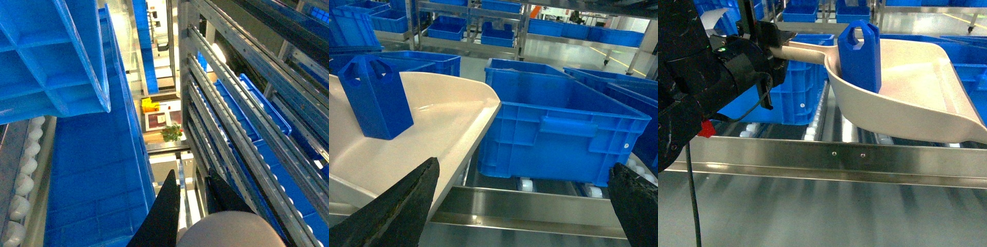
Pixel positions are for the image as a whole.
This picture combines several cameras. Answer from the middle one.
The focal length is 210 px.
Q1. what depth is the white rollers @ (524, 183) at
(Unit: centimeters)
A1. 43.2 cm

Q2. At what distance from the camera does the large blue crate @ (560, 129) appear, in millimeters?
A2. 372 mm

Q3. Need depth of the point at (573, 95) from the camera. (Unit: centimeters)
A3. 73.6 cm

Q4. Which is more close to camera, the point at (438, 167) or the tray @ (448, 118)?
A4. the point at (438, 167)

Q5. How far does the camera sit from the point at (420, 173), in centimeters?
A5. 8.5 cm

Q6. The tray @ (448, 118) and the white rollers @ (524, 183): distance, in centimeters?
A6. 22.6 cm

